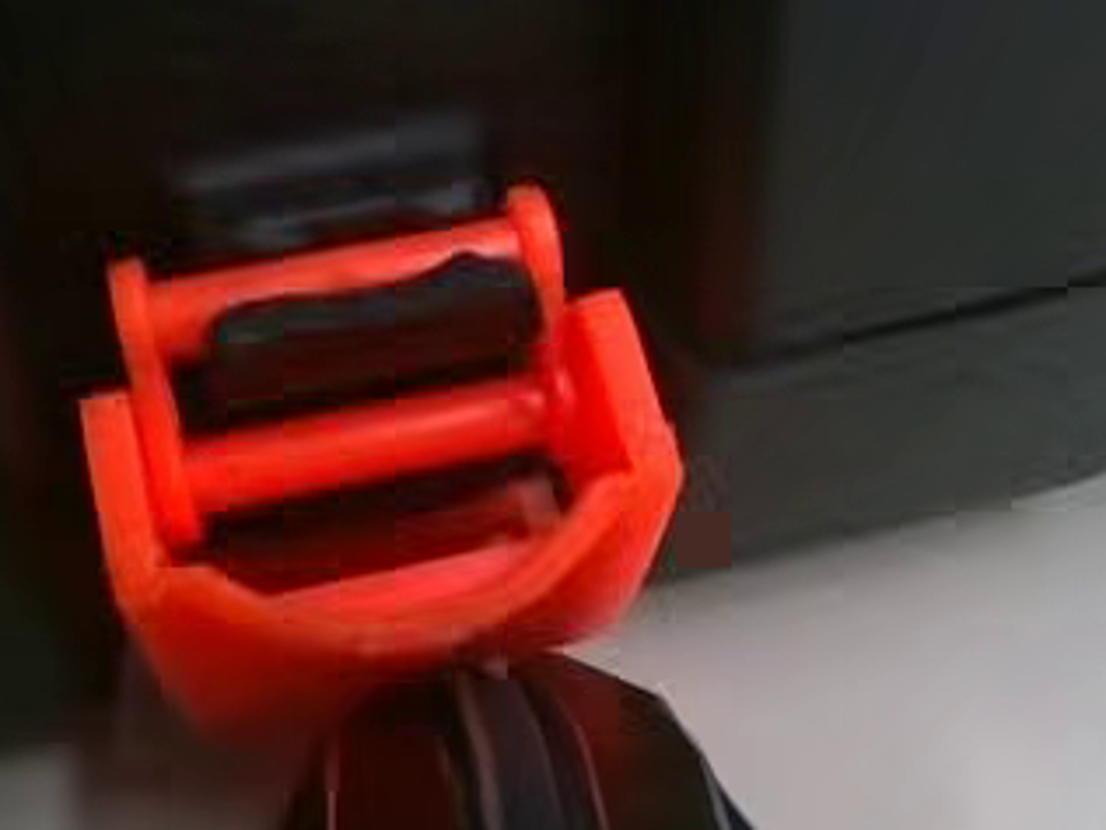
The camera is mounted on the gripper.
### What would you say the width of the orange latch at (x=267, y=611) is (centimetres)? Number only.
3.0

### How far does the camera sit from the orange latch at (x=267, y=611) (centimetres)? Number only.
7.2

